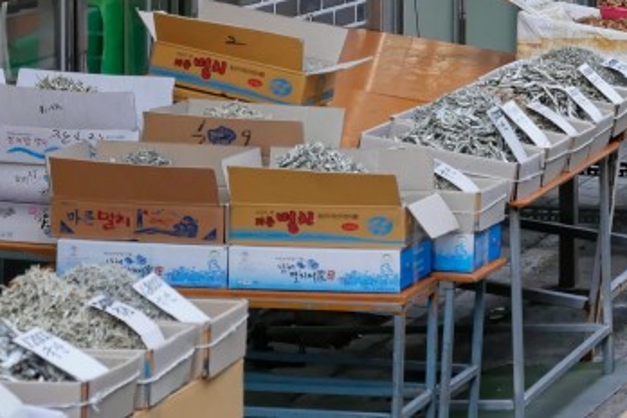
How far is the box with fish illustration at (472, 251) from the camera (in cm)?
1024.5
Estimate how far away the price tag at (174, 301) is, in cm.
847.9
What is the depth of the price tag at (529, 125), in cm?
1155.4
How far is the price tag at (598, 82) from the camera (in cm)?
1294.7
